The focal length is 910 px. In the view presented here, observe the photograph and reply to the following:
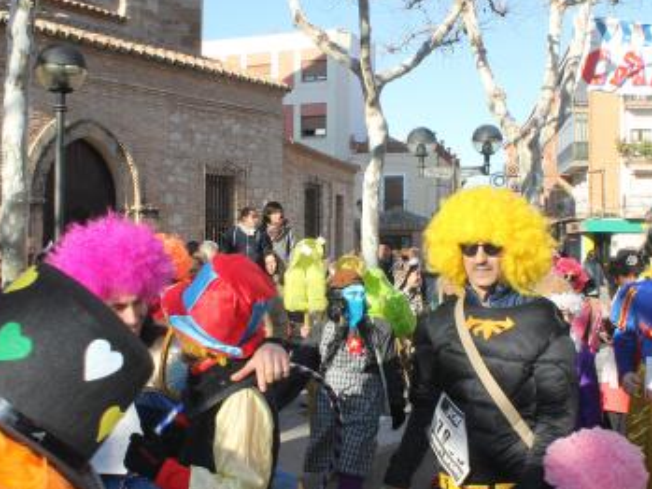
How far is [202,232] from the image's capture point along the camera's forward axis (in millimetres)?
19225

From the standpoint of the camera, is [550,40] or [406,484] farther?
[550,40]

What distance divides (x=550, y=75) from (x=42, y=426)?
1199cm

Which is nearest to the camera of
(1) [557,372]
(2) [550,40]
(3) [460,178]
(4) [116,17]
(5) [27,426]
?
(5) [27,426]

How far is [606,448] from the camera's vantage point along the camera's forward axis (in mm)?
3188

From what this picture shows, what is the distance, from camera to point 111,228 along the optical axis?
3.36 metres

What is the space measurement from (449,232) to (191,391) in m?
1.57

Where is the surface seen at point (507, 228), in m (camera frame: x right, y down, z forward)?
(0.76, -0.07, 3.80)

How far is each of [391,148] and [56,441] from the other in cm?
6047

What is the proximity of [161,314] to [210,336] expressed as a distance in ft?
3.87

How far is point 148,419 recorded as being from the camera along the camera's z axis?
298cm

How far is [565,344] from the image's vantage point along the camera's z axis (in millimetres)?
3376

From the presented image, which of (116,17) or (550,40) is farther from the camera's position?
(116,17)

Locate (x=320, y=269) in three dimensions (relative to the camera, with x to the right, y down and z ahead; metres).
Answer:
(-0.06, 0.28, 10.19)

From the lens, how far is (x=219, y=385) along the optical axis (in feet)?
8.78

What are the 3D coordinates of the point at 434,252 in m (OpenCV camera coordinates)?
(0.48, 0.04, 4.05)

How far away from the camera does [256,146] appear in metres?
20.7

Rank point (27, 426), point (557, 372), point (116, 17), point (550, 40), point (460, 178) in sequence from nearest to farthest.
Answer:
point (27, 426), point (557, 372), point (550, 40), point (460, 178), point (116, 17)

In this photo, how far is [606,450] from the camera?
3.18m

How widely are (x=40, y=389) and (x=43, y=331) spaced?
0.09 meters

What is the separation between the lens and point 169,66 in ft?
60.4

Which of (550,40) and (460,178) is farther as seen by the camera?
(460,178)

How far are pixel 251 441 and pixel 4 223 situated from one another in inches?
233
